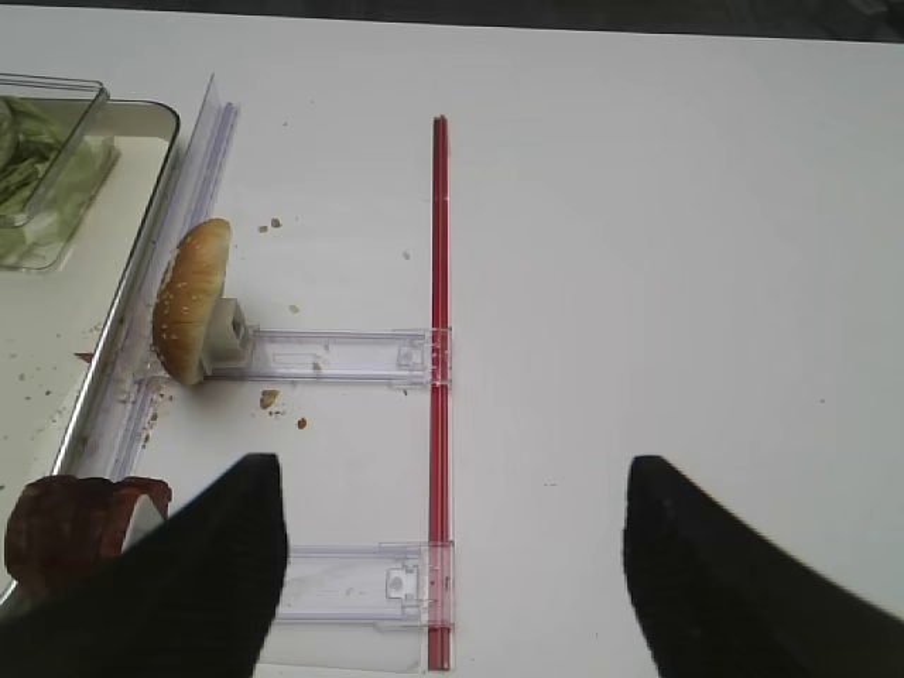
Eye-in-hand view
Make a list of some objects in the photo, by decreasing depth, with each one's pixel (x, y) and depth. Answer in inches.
1. green lettuce: [31, 140], 18.8 in
2. clear plastic container: [55, 153], 18.8 in
3. white tray: [50, 317], 16.2 in
4. seeded bread bun: [192, 283], 13.1 in
5. red strip: [438, 636], 12.5 in

